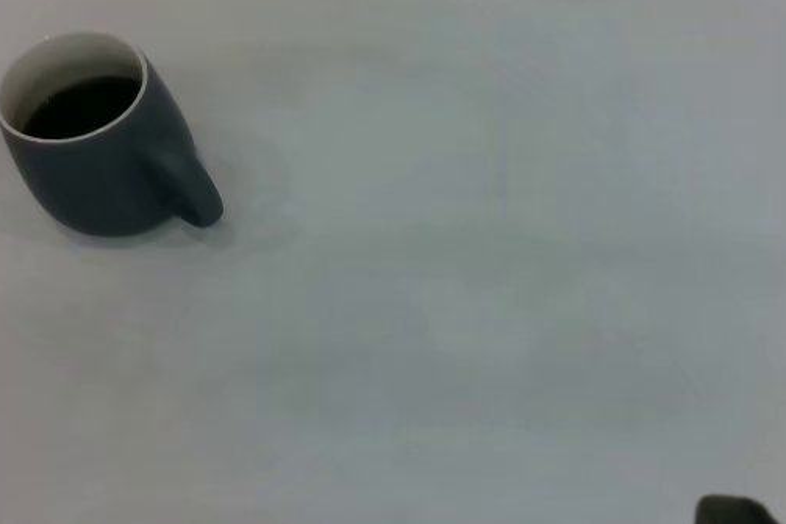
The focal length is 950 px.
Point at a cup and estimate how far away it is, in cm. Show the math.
Pixel: (94, 177)
Opposite edges: (51, 39), (142, 231)
Apparent size = sqrt((142 - 51)^2 + (231 - 39)^2) = 212 px
Real size: about 11.5 cm
Distance = focal length * real size / apparent size = 950 * 11.5 / 212 = 51.5 cm
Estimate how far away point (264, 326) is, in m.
0.535
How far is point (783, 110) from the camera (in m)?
0.618
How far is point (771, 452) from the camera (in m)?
0.503
